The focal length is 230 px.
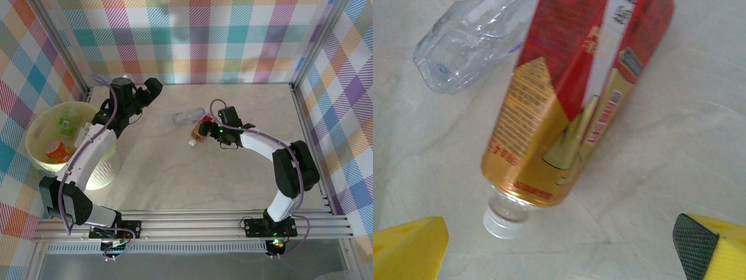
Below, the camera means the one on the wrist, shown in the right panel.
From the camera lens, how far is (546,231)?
19.2 centimetres

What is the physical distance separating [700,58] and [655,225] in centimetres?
10.7

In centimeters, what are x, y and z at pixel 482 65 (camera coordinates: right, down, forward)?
(-6.8, -6.8, 20.7)

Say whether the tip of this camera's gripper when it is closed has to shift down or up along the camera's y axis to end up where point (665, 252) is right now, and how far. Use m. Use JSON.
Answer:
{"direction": "down", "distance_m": 0.036}

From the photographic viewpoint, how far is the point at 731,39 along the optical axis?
0.129m

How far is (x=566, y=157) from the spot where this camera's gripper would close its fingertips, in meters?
0.043

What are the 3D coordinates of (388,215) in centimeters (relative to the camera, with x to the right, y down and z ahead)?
(-25.2, 11.2, 34.0)

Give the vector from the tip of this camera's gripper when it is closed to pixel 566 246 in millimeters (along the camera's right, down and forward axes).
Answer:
(6, 49, 89)

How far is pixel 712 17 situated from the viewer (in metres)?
0.133

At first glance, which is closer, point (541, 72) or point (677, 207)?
point (541, 72)

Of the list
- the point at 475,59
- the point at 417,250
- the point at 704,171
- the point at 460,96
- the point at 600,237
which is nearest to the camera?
the point at 417,250

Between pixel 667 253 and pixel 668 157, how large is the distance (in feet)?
0.199

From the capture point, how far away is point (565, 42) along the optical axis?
0.364ft

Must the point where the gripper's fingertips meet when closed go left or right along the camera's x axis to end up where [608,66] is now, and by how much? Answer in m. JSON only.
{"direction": "right", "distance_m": 0.023}

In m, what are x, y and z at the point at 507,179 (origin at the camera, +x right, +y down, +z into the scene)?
(-0.028, 0.022, 0.132)

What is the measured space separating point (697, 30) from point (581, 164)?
108 mm

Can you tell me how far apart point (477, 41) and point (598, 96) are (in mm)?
125

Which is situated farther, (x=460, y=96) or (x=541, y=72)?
(x=460, y=96)

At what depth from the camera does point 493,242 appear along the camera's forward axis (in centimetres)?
22.4

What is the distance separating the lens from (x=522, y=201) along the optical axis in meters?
0.136

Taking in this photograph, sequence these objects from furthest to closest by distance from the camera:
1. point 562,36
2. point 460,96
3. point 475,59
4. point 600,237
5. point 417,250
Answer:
point 460,96 → point 475,59 → point 600,237 → point 562,36 → point 417,250

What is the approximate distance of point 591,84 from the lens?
110 millimetres

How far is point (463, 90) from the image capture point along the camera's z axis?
0.827ft

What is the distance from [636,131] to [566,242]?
0.337 feet

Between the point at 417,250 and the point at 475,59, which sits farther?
the point at 475,59

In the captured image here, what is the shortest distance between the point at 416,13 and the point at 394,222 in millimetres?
297

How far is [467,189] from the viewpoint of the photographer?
0.247 meters
